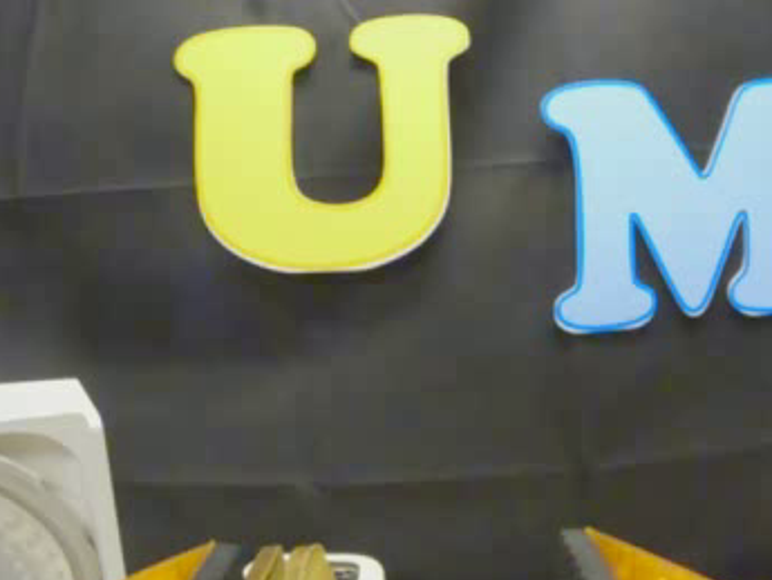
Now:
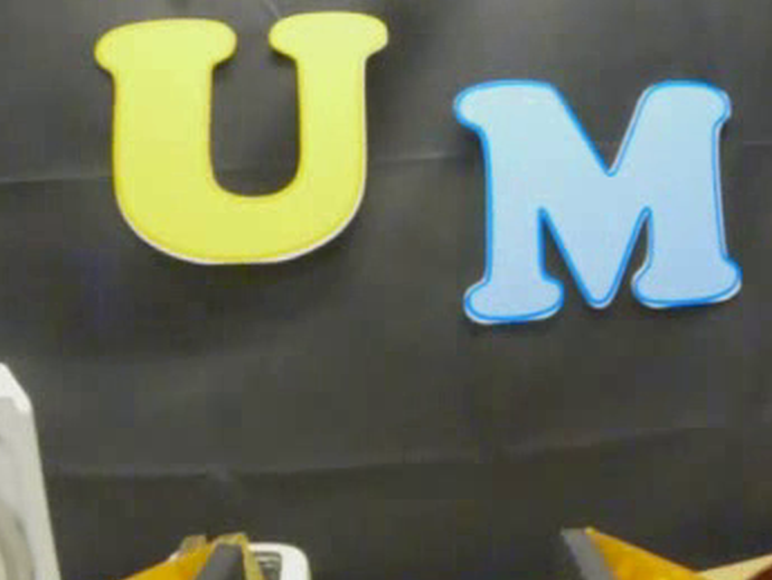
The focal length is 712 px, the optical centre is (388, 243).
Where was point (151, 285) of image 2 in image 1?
[237, 295]
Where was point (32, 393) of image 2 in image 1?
[104, 407]
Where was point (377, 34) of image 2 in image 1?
[458, 37]
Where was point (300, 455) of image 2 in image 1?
[386, 467]
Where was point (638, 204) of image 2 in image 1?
[733, 208]
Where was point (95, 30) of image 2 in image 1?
[174, 38]
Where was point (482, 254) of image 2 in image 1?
[573, 260]
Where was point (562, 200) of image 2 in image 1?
[654, 204]
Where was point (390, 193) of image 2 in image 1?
[478, 199]
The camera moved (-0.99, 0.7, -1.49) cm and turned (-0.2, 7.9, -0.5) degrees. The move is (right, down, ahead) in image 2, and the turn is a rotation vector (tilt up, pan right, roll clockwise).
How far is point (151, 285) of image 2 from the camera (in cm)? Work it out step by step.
In image 1: (237, 295)
Lens distortion: too large to triangulate
Depth ≈ 81.6 cm
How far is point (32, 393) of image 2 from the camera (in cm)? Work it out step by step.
In image 1: (104, 407)
Lens distortion: too large to triangulate
Depth ≈ 78.7 cm
